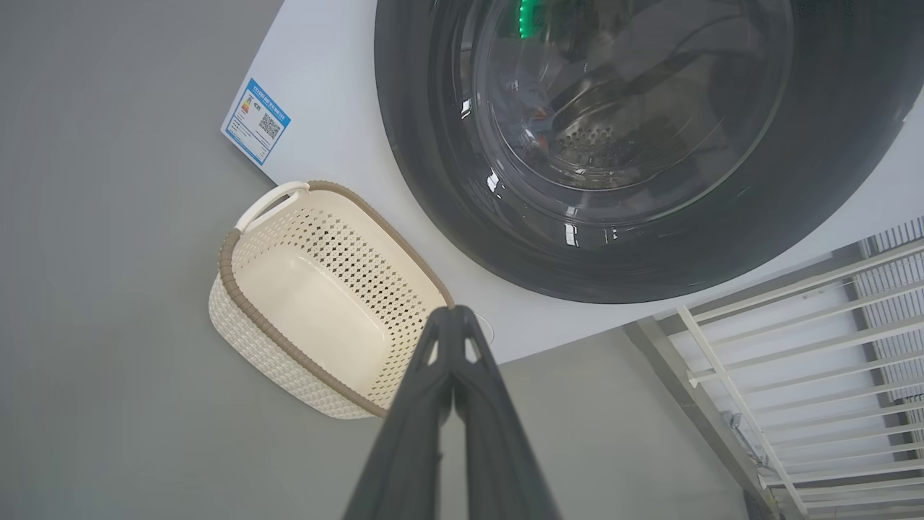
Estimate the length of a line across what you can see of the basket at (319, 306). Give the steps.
Real size ≈ 23.6 cm
Opposite edges: (266, 376), (385, 222)
Apparent size = √((385 − 266)² + (376 − 222)²) = 195 px
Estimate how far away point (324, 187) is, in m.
0.446
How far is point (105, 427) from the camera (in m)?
0.299
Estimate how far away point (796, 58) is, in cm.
27.6
